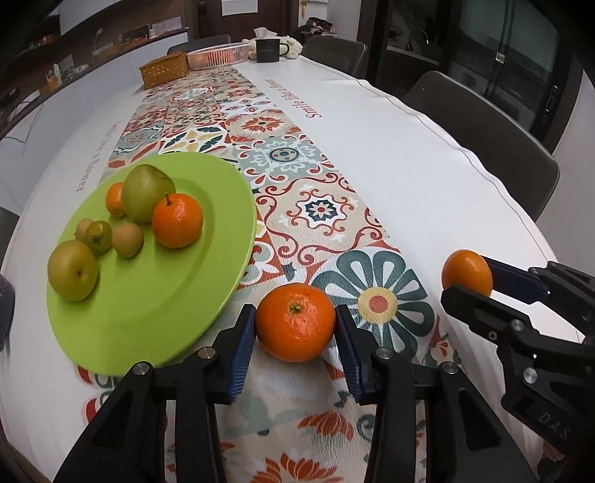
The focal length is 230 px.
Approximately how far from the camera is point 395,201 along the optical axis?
204 mm

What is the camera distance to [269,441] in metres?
0.10

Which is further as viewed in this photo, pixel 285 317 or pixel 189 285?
pixel 189 285

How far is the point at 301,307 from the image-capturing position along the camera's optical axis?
104 millimetres

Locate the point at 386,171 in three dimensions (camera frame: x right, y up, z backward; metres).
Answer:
(0.102, 0.090, -0.230)

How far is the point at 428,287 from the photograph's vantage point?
0.15 metres

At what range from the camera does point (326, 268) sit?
161 mm

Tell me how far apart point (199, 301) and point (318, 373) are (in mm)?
83

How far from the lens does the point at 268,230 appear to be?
0.582 feet

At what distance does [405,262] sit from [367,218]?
0.05 m

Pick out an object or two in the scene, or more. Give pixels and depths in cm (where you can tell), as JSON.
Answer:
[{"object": "dark mug", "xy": [268, 50]}, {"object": "wicker box", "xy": [163, 68]}, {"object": "mandarin", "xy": [295, 321], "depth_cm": 10.1}, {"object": "green plate", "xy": [156, 327], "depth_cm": 11.8}, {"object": "pink basket", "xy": [218, 53]}]

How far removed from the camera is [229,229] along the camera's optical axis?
0.513 feet

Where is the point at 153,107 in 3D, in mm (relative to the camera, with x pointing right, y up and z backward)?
(-324, 334, -370)

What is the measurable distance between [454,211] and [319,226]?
15.9cm

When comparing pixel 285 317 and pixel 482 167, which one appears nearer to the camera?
pixel 285 317

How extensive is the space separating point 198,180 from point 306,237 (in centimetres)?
11.3

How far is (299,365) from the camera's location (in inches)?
4.90

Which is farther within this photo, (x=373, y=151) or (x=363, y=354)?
(x=373, y=151)
